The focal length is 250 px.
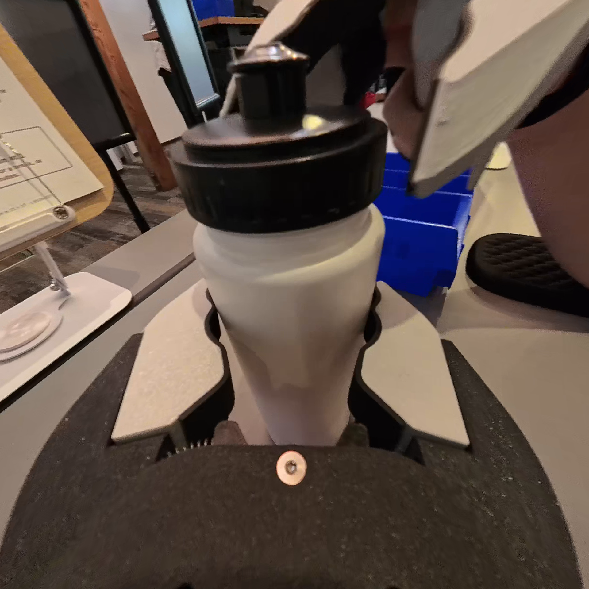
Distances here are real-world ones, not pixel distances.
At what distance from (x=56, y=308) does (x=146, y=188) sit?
3234mm

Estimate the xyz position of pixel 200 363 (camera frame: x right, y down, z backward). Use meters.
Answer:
(-0.029, 0.021, -0.076)

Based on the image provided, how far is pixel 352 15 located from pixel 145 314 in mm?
349

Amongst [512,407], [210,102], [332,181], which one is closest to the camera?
[332,181]

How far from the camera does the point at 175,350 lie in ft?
0.27

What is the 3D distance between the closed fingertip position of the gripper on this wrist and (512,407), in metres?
0.22

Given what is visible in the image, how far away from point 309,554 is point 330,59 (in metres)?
0.16

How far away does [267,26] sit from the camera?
0.315 feet

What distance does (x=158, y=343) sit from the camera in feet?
0.27

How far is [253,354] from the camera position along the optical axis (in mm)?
101

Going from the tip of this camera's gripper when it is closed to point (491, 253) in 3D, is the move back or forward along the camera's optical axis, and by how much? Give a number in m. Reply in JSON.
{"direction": "forward", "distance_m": 0.179}

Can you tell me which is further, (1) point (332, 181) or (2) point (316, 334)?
(2) point (316, 334)

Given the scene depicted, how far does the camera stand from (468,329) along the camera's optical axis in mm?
265

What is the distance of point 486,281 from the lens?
300mm

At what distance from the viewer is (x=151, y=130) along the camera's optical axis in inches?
95.41

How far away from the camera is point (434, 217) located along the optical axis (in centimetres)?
40.3

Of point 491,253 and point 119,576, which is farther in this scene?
point 491,253

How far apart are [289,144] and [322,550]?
7.5cm

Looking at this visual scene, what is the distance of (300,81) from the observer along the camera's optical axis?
0.06 metres

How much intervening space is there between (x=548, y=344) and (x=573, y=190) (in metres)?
0.15

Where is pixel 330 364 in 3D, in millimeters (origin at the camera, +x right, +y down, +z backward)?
(15, 29, -102)

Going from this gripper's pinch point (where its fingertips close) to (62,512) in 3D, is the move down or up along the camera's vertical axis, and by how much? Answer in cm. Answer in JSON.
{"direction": "down", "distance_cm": 4.8}

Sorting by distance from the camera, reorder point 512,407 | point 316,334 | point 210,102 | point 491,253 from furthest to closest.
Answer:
point 210,102, point 491,253, point 512,407, point 316,334

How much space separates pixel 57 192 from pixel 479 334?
1.512 feet

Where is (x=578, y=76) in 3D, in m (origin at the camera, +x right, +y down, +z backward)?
(0.112, -0.086, -0.098)

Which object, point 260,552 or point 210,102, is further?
point 210,102

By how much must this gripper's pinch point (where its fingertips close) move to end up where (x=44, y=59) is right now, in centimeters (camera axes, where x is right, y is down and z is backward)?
(-56.0, -51.8, -41.0)
